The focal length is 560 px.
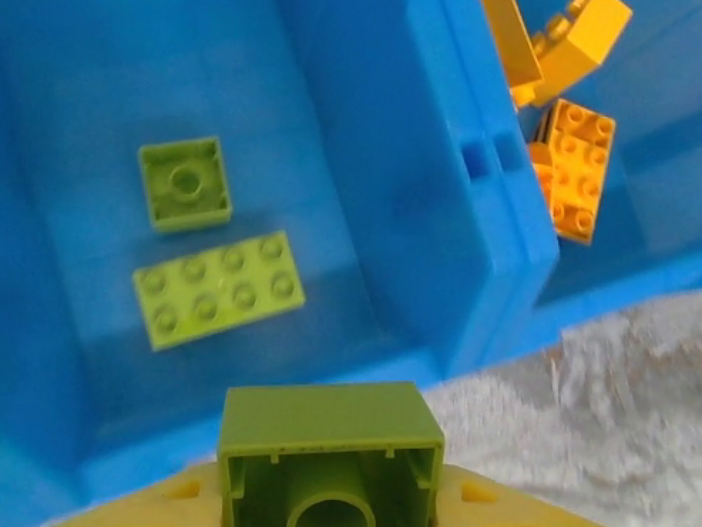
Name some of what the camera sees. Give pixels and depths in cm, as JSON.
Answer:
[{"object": "green square brick", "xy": [332, 440], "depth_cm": 7.9}, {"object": "lime two-by-four", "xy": [218, 289], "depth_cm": 22.1}, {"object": "orange bricks", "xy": [578, 167], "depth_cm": 26.9}, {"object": "small green two-by-two", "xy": [185, 185], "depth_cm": 22.3}]

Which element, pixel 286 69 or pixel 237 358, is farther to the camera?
pixel 286 69

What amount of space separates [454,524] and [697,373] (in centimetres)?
28.1

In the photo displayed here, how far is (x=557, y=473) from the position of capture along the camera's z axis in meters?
0.271

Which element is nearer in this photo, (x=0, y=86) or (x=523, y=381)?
(x=0, y=86)

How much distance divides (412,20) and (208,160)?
105 millimetres

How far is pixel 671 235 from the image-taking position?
11.00 inches

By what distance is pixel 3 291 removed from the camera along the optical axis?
154 millimetres

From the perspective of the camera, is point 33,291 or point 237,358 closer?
point 33,291

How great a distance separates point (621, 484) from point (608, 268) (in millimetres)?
109

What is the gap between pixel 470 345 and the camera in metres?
0.188

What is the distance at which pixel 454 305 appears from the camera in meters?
0.180

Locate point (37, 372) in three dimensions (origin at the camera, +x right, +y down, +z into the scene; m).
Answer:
(-0.094, 0.033, 0.161)

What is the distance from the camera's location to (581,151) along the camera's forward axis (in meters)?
0.271

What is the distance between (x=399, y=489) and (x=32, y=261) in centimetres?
16.1

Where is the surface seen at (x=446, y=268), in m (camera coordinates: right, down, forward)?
(0.030, 0.002, 0.178)

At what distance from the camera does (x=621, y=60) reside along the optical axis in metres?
0.280

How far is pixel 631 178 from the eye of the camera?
29.2 centimetres
